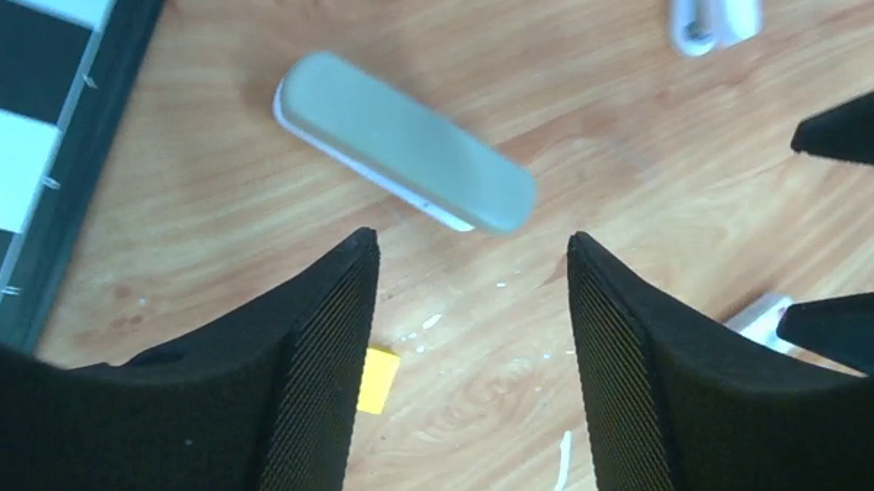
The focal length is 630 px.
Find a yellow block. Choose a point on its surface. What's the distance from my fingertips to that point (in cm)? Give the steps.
Where the fingertips would meet: pixel (470, 240), depth: about 14.9 cm
Yellow block: pixel (382, 363), depth: about 26.2 cm
Ahead = object depth - fingertip depth = 26.2 - 14.9 = 11.3 cm
Right of the fingertips: about -3.7 cm
Down from the fingertips: about 6.5 cm
Total distance = sqrt(ahead^2 + right^2 + down^2) = sqrt(11.3^2 + (-3.7)^2 + 6.5^2) = 13.6 cm
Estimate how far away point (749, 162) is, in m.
0.38
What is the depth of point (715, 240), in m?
0.37
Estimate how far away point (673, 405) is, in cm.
6.9
